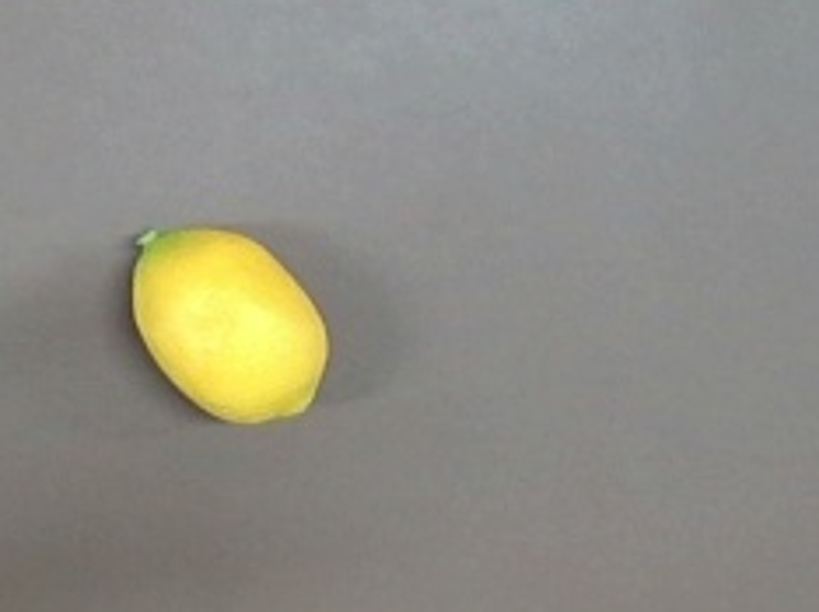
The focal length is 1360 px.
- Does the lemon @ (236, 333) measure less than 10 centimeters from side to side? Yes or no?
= yes
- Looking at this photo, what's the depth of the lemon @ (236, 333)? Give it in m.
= 0.527
